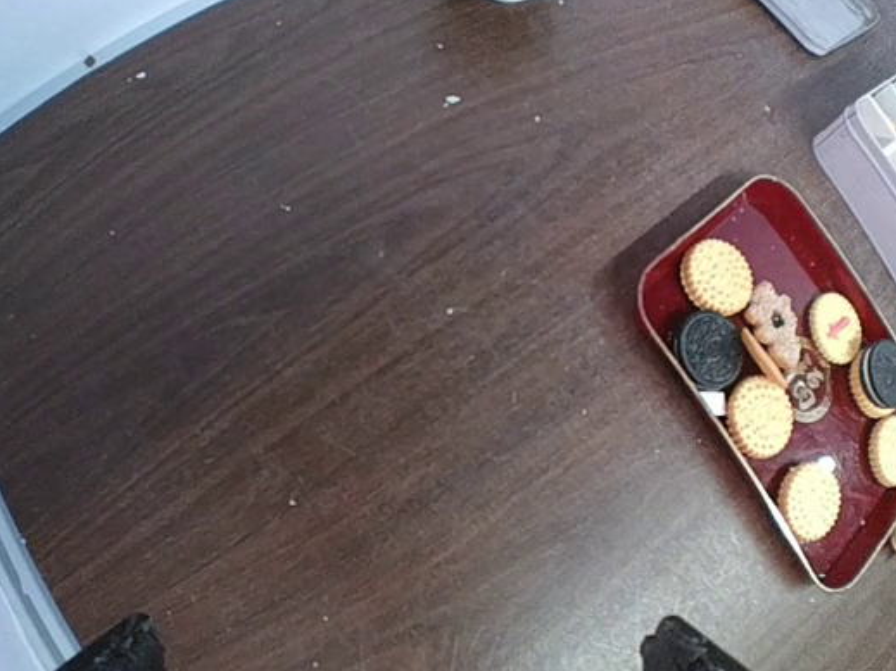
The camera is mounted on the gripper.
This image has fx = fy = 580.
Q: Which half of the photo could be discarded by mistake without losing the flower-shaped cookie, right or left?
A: Left
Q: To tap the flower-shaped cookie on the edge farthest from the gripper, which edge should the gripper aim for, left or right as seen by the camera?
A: Right
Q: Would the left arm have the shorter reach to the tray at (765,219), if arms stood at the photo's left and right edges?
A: No
